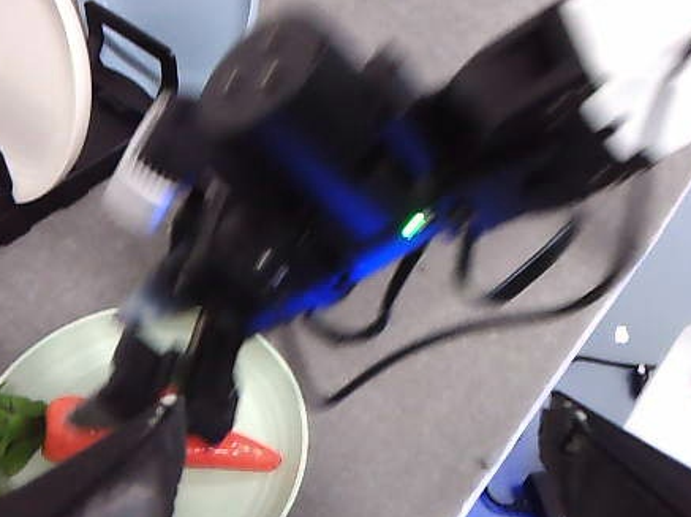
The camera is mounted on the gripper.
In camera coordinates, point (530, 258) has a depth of 57.2 centimeters.
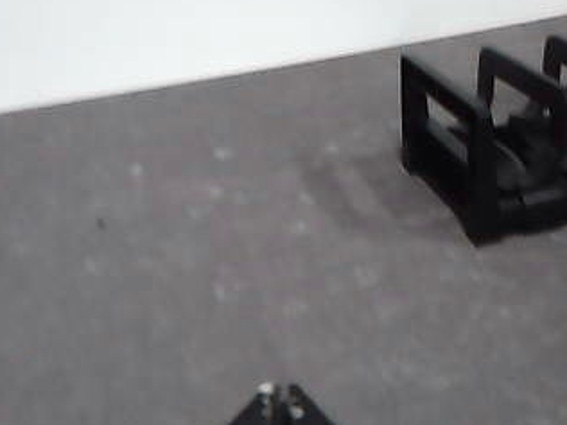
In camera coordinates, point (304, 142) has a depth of 61.2 centimeters.
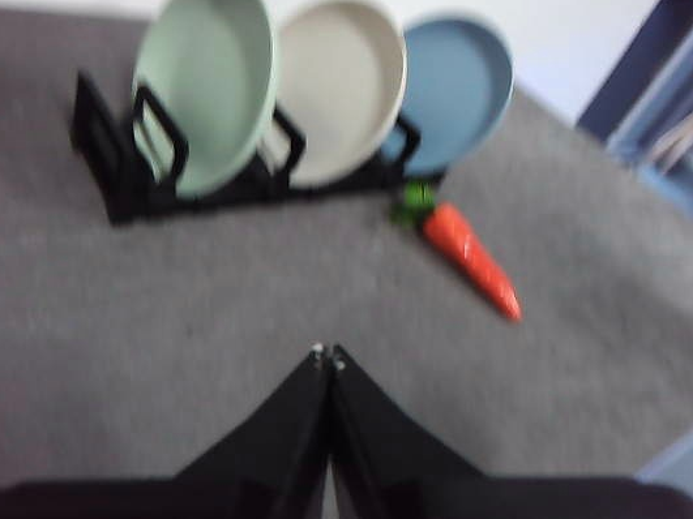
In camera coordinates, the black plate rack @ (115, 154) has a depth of 50.1 centimeters.
